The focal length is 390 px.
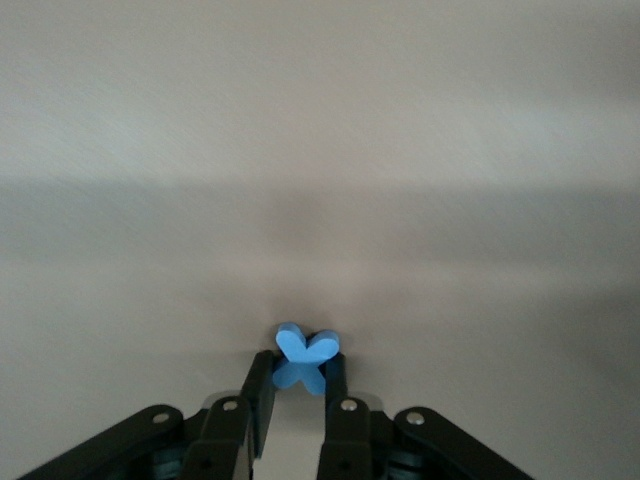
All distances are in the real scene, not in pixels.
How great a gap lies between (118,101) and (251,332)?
101 millimetres

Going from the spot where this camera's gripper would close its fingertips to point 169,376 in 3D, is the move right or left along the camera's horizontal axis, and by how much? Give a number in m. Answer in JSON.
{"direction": "left", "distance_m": 0.053}

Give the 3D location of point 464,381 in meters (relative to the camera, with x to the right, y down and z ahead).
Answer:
(0.057, 0.056, 0.157)

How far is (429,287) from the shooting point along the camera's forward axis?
0.151m

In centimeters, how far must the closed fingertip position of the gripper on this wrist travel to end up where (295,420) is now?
1.2

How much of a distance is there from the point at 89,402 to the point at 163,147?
11.0cm

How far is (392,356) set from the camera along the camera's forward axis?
0.511 feet

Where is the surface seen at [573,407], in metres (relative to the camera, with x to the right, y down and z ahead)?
(0.103, 0.067, 0.158)

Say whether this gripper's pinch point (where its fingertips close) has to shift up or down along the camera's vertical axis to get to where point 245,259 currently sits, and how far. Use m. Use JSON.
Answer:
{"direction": "up", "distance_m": 0.056}

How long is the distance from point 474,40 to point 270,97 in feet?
0.250

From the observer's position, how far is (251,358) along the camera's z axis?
0.156 metres

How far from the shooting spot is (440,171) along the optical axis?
0.145 metres

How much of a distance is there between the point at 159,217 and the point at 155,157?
23 millimetres

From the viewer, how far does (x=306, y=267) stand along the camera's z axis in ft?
0.494

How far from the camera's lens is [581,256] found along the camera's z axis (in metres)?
0.149

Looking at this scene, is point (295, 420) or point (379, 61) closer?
point (379, 61)

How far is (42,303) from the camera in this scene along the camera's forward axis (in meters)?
0.154

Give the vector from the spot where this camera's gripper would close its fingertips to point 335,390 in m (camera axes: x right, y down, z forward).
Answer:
(0.014, -0.013, -0.034)

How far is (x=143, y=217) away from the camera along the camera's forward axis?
0.487 ft

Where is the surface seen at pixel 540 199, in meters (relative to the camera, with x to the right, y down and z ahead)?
(0.082, -0.017, 0.146)

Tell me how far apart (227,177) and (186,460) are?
0.095 m

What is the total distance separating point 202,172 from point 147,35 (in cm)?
5.2

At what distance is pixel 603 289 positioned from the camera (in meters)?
0.151
